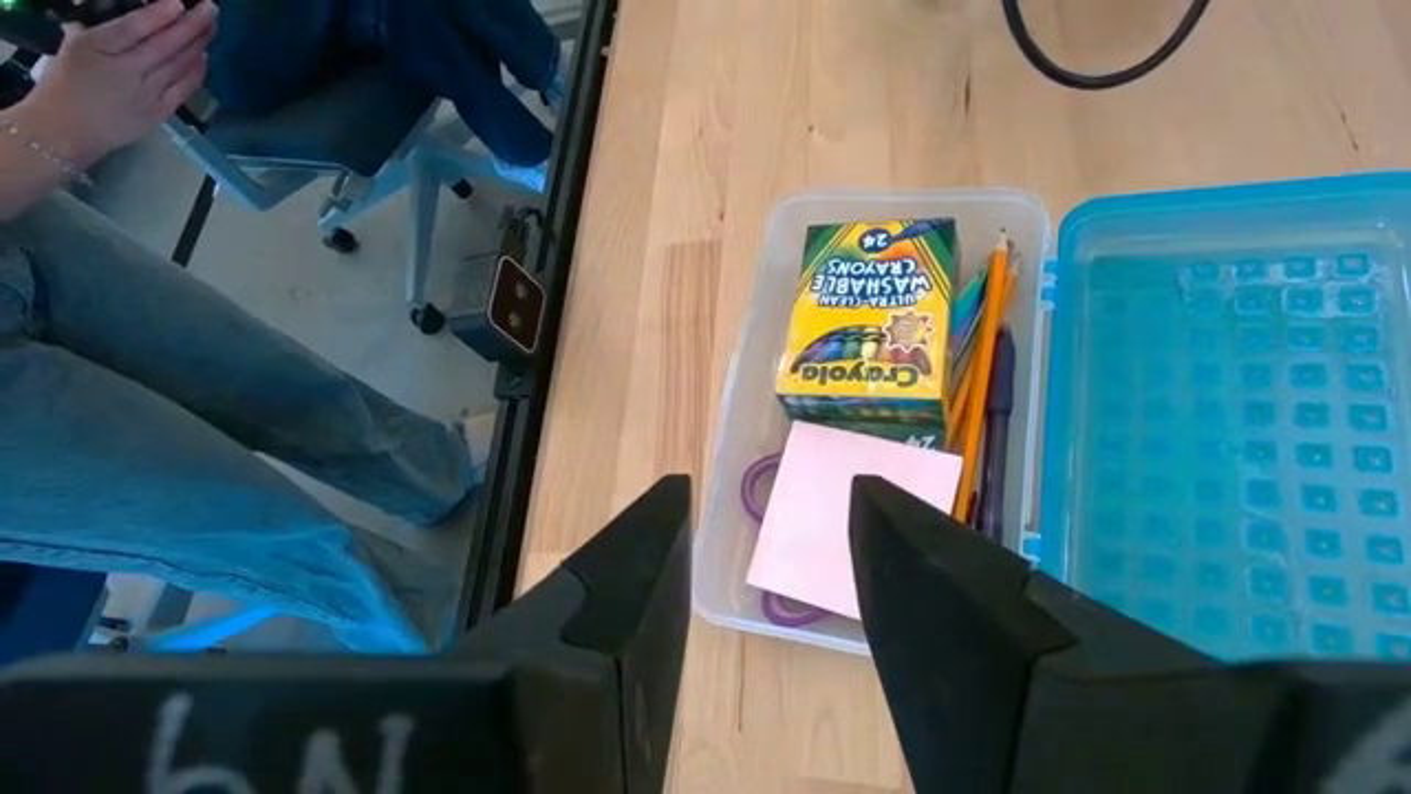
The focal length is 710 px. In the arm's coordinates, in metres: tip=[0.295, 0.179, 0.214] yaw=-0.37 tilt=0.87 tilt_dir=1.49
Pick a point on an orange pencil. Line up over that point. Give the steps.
Orange pencil: at (993, 316)
Where the gripper would land: (890, 662)
Offset right in the image ~ 0.065 m
Offset up in the image ~ 0.145 m
Image right, in the arm's axes = (cos(yaw), sin(yaw)) = (cos(-0.37), sin(-0.37)) = (0.932, -0.362)
Image up, in the arm's axes = (-sin(yaw), cos(yaw)) = (0.362, 0.932)
Move = offset right * image right + offset up * image up = 0.065 * (0.932, -0.362) + 0.145 * (0.362, 0.932) = (0.113, 0.112) m
Goal = tip + move = (0.295, 0.179) + (0.113, 0.112) = (0.408, 0.291) m
Length of the move = sqrt(0.113**2 + 0.112**2) = 0.159 m
Already lined up (within 0.02 m)? 0.159 >= 0.02, so no
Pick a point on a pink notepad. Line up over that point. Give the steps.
Pink notepad: at (801, 570)
Where the gripper would land: (890, 662)
Offset right in the image ~ -0.032 m
Offset up in the image ~ 0.037 m
Image right, in the arm's axes = (cos(yaw), sin(yaw)) = (cos(-0.37), sin(-0.37)) = (0.932, -0.362)
Image up, in the arm's axes = (-sin(yaw), cos(yaw)) = (0.362, 0.932)
Move = offset right * image right + offset up * image up = -0.032 * (0.932, -0.362) + 0.037 * (0.362, 0.932) = (-0.016, 0.046) m
Goal = tip + move = (0.295, 0.179) + (-0.016, 0.046) = (0.279, 0.225) m
Length of the move = sqrt((-0.016)**2 + 0.046**2) = 0.049 m
Already lined up (within 0.02 m)? 0.049 >= 0.02, so no
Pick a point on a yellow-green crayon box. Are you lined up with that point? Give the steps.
Yellow-green crayon box: at (869, 320)
Where the gripper would land: (890, 662)
Offset right in the image ~ 0.011 m (measured parallel to the ground, though from here the point appears left of the landing spot)
Offset up in the image ~ 0.140 m
Image right, in the arm's axes = (cos(yaw), sin(yaw)) = (cos(-0.37), sin(-0.37)) = (0.932, -0.362)
Image up, in the arm's axes = (-sin(yaw), cos(yaw)) = (0.362, 0.932)
Move = offset right * image right + offset up * image up = 0.011 * (0.932, -0.362) + 0.140 * (0.362, 0.932) = (0.061, 0.126) m
Goal = tip + move = (0.295, 0.179) + (0.061, 0.126) = (0.356, 0.305) m
Length of the move = sqrt(0.061**2 + 0.126**2) = 0.140 m
Lined up (within 0.02 m)? 0.140 >= 0.02, so no
